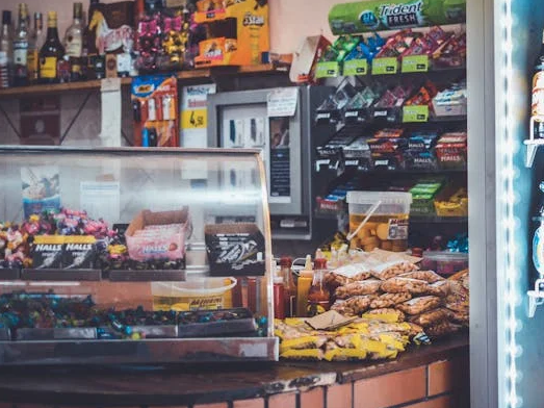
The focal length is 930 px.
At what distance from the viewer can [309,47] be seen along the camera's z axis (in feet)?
16.7

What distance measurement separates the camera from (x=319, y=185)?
4.96 meters

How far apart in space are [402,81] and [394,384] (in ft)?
8.53

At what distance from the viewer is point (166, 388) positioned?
233cm

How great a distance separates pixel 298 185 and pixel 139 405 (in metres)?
2.68

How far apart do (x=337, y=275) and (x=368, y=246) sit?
637 millimetres

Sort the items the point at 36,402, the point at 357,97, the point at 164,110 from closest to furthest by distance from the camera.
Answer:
the point at 36,402 → the point at 357,97 → the point at 164,110

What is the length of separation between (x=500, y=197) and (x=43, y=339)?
1315 mm

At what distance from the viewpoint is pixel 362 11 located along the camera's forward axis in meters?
4.57

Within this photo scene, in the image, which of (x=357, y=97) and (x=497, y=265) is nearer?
(x=497, y=265)

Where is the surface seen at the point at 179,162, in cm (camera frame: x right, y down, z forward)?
(-26, -12, 264)

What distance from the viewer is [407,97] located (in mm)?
4531

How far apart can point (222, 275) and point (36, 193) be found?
61 cm

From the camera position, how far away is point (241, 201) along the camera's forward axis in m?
2.61

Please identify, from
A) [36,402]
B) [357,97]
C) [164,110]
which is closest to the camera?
[36,402]

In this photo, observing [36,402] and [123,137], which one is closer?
[36,402]

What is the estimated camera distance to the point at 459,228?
4777mm

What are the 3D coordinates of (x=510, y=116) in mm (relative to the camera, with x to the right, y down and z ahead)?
(685, -253, 2640)

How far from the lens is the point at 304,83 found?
200 inches

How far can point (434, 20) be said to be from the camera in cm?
440

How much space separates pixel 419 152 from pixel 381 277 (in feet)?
4.96

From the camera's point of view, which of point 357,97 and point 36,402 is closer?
point 36,402

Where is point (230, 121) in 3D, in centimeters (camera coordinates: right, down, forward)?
(-23, -47, 520)
